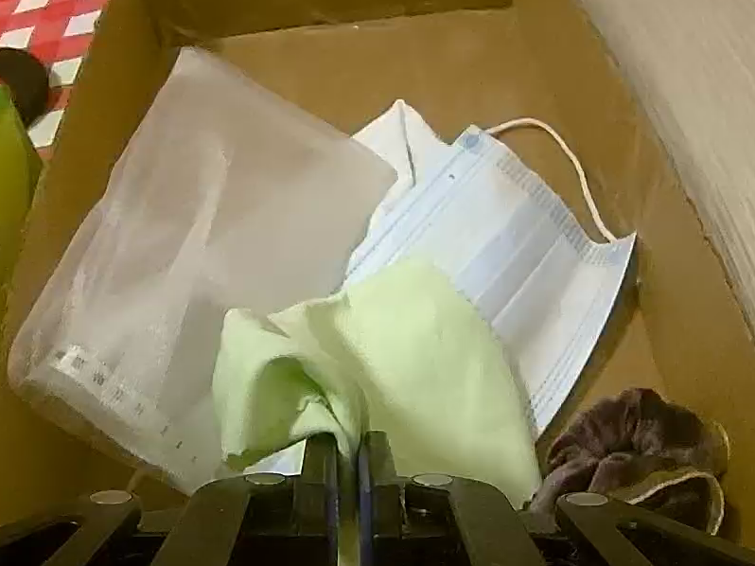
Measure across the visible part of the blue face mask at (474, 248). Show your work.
True span ≈ 8.9 cm
Edge pixels: (404, 195), (598, 342)
Apparent span = √((598 - 404)² + (342 - 195)²) = 243 px
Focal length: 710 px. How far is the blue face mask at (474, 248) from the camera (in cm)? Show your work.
Distance from the camera = focal length × true span / apparent span = 710 × 8.9 / 243 = 26.0 cm
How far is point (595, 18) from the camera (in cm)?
28.1
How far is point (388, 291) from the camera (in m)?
0.236
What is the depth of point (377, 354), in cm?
22.3
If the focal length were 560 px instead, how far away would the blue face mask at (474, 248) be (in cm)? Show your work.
Distance from the camera = focal length × true span / apparent span = 560 × 8.9 / 243 = 20.5 cm
